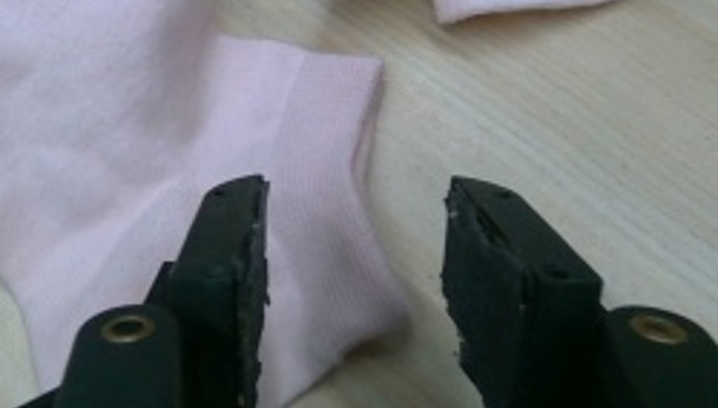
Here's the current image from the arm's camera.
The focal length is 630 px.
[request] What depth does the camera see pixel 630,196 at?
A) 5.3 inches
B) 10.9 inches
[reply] A
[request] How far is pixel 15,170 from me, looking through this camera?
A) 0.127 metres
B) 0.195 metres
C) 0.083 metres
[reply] A
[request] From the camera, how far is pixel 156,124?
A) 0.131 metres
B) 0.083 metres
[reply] A
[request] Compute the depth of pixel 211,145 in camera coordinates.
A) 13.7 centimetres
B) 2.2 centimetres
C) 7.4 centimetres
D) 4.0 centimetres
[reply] A
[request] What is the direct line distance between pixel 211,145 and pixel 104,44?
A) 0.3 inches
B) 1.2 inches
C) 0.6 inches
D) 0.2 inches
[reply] B
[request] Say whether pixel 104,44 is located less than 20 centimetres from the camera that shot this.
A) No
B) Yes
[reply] B
